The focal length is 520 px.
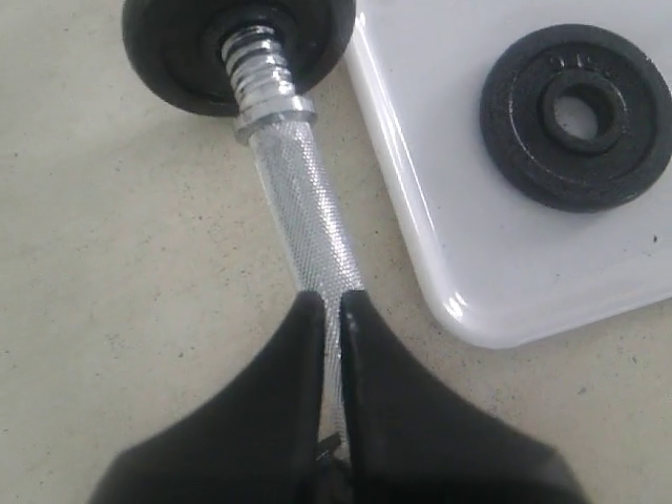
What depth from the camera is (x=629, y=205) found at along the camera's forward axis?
0.251 meters

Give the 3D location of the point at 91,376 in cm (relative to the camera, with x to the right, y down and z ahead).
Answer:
(-10.3, 6.3, 22.2)

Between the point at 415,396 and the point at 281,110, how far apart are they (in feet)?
0.430

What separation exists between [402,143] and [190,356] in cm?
13.9

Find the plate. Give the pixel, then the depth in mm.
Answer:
[576, 117], 255 mm

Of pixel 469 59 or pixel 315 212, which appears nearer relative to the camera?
pixel 315 212

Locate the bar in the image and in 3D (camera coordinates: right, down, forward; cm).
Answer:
(306,210), at (-1.0, -0.6, 18.4)

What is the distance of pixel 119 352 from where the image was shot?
0.225 m

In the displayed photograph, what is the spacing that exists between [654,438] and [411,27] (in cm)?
22.2

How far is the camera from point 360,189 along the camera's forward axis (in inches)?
9.77

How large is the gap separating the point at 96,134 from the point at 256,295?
10.8 centimetres

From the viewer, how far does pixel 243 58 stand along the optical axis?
19.6 centimetres

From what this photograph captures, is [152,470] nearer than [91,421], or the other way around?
[152,470]

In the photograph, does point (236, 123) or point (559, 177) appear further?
point (559, 177)

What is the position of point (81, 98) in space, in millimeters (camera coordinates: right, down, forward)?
(-120, -62, 249)

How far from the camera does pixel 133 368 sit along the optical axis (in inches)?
8.81

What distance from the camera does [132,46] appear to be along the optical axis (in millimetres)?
189

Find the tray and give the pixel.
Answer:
(441,210)

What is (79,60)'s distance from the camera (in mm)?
252

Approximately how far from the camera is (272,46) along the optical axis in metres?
0.198
